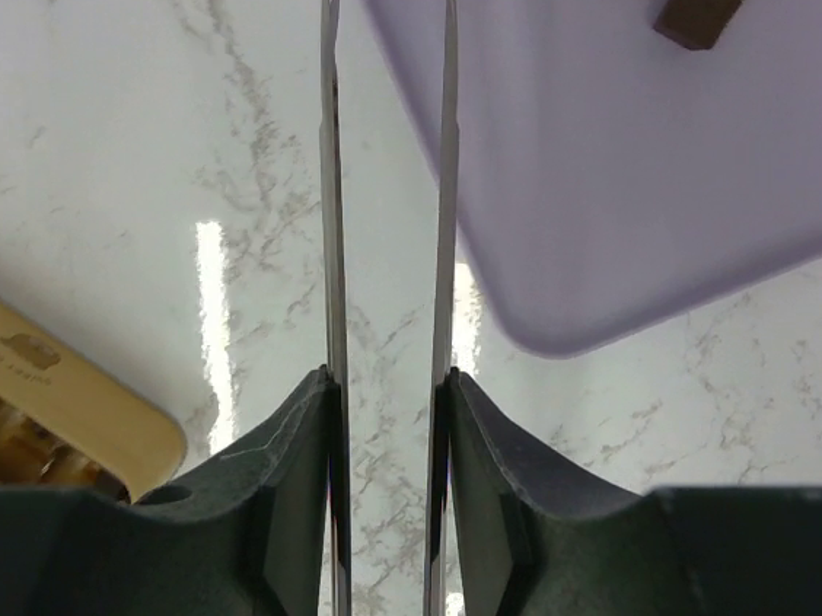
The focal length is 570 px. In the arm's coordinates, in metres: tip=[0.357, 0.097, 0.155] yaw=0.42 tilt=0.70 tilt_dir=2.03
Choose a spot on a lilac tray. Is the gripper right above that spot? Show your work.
Lilac tray: pixel (647, 176)
Going straight down, the gripper lands at: (399, 301)
Offset right in the picture ≈ 0.120 m
Offset up in the picture ≈ 0.062 m
Picture right, in the arm's axes = (cos(yaw), sin(yaw)) = (cos(0.42), sin(0.42)) = (0.913, 0.408)
Picture up, in the arm's axes = (-sin(yaw), cos(yaw)) = (-0.408, 0.913)
Move = offset right × picture right + offset up × picture up = 0.120 × (0.913, 0.408) + 0.062 × (-0.408, 0.913) = (0.084, 0.106) m
Goal = tip + move = (0.357, 0.097) + (0.084, 0.106) = (0.441, 0.203) m
Length of the move = √(0.084² + 0.106²) = 0.135 m
Lined up (within 0.02 m)? 0.135 ≥ 0.02, so no
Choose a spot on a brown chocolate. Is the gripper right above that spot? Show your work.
Brown chocolate: pixel (701, 5)
Going straight down, the gripper lands at: (399, 301)
Offset right in the picture ≈ 0.132 m
Offset up in the picture ≈ 0.133 m
Picture right, in the arm's axes = (cos(yaw), sin(yaw)) = (cos(0.42), sin(0.42)) = (0.913, 0.408)
Picture up, in the arm's axes = (-sin(yaw), cos(yaw)) = (-0.408, 0.913)
Move = offset right × picture right + offset up × picture up = 0.132 × (0.913, 0.408) + 0.133 × (-0.408, 0.913) = (0.066, 0.175) m
Goal = tip + move = (0.357, 0.097) + (0.066, 0.175) = (0.423, 0.272) m
Length of the move = √(0.066² + 0.175²) = 0.187 m
Lined up (within 0.02 m)? 0.187 ≥ 0.02, so no
